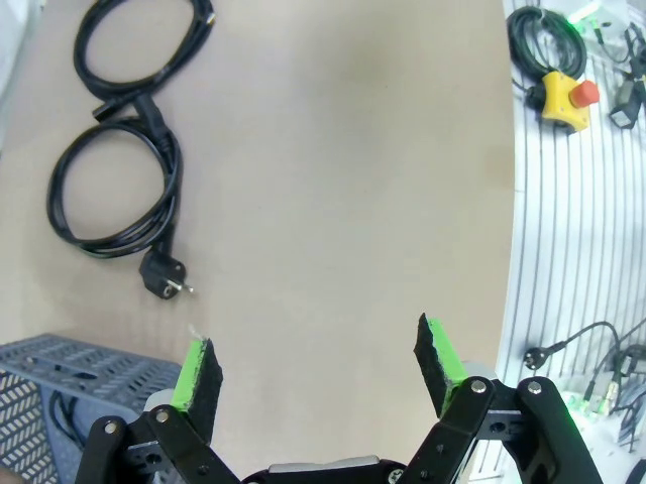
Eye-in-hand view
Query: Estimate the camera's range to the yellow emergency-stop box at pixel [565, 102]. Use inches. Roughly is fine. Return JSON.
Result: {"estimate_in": 17}
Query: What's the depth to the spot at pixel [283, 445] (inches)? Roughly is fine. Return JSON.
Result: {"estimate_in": 13}
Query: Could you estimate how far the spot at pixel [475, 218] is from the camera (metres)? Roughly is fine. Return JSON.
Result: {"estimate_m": 0.34}
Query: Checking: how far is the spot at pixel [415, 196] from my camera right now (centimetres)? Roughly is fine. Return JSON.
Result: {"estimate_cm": 34}
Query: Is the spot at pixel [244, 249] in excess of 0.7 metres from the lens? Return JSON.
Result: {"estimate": false}
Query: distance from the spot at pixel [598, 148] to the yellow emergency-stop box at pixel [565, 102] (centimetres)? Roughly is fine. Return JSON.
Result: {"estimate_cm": 14}
